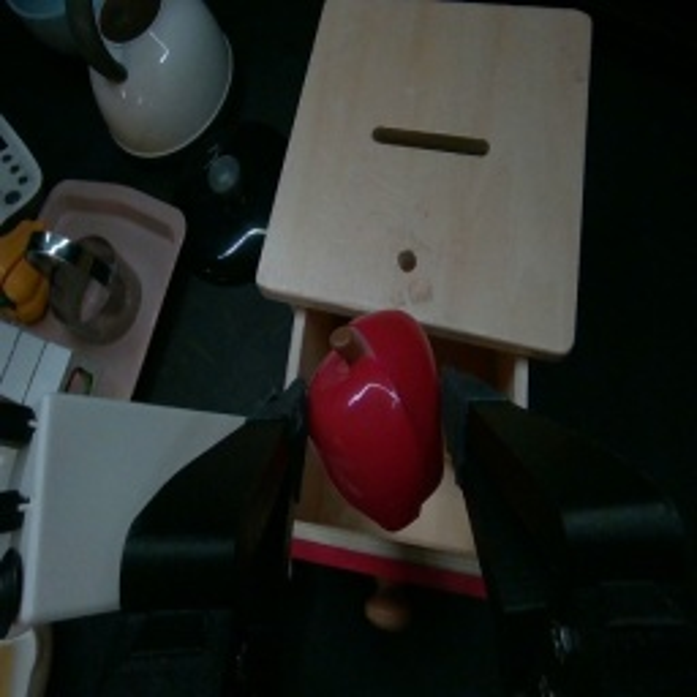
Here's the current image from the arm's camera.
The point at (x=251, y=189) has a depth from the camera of 368mm.
